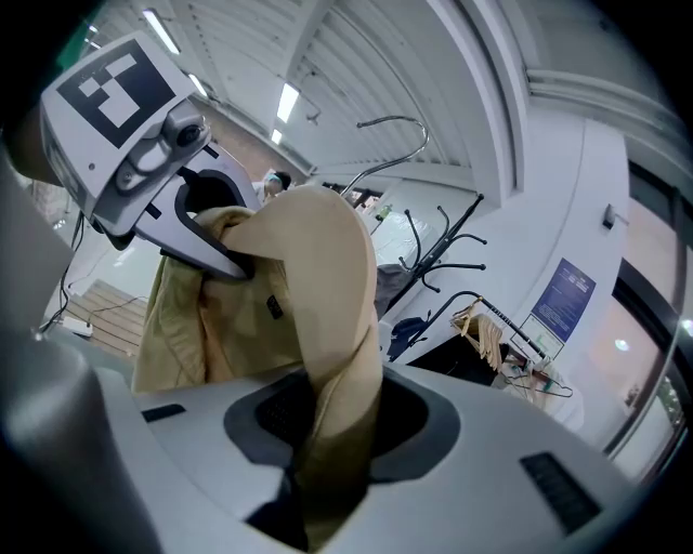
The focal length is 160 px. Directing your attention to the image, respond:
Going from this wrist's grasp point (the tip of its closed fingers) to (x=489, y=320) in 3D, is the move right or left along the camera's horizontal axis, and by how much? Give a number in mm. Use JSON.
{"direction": "right", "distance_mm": 750}

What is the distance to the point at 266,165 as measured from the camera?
156.93 inches

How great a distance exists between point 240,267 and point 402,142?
2.290 m

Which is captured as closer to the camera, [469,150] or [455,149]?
[469,150]

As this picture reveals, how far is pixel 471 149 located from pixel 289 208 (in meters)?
1.444

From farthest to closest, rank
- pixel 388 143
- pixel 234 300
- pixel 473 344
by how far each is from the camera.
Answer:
pixel 388 143
pixel 473 344
pixel 234 300

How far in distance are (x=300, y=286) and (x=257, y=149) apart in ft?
18.514

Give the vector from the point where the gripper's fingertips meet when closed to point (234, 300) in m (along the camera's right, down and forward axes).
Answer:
(-0.097, -0.032, 0.027)

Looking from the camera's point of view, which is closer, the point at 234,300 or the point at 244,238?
the point at 244,238

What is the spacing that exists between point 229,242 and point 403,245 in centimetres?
100.4

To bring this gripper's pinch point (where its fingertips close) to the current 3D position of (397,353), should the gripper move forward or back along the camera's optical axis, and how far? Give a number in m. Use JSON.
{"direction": "forward", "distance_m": 0.751}

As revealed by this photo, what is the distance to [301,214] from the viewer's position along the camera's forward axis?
0.094 m

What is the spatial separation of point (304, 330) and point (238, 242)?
8.8 cm

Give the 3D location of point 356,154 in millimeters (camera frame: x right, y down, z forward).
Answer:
(192, -2284, 2608)

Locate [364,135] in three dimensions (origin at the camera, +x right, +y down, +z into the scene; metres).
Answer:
(0.259, -2.044, 1.918)

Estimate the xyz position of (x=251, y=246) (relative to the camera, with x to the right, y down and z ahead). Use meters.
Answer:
(-0.068, -0.023, 0.108)

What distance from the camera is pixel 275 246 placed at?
0.319 feet

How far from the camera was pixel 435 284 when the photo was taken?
113.1 centimetres

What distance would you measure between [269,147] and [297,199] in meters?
5.571

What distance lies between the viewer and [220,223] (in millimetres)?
104

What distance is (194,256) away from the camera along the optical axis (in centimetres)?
8.4

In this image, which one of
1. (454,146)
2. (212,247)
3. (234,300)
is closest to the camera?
(212,247)

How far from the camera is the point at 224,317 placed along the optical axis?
134 millimetres

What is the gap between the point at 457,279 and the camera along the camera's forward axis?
1.047 metres

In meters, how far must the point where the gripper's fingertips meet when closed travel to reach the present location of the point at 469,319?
0.842

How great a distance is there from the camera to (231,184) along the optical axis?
0.352 feet

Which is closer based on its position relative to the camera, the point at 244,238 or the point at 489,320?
the point at 244,238
